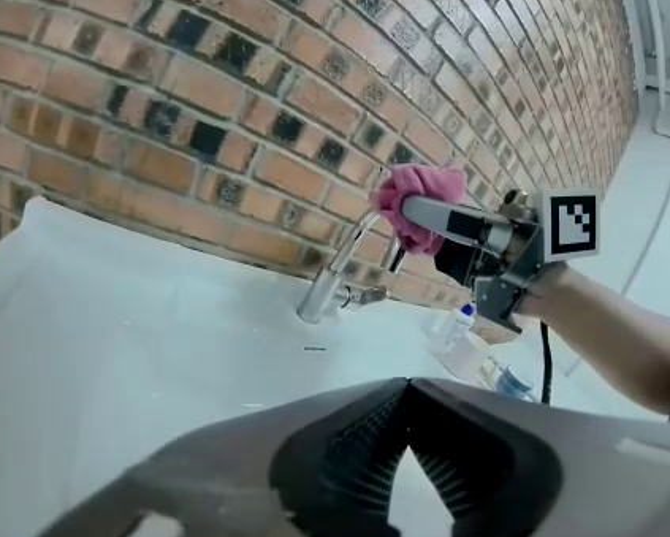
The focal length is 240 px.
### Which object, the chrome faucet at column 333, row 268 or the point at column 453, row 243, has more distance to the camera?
the chrome faucet at column 333, row 268

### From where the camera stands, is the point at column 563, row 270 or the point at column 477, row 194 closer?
the point at column 563, row 270

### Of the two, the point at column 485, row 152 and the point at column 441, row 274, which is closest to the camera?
the point at column 485, row 152

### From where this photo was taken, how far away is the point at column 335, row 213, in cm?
43.0 cm

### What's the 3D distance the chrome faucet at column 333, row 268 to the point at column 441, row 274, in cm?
35.7 cm

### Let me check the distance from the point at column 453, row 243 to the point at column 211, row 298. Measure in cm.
35.9 cm

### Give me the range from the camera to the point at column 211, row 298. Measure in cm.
37.4 cm

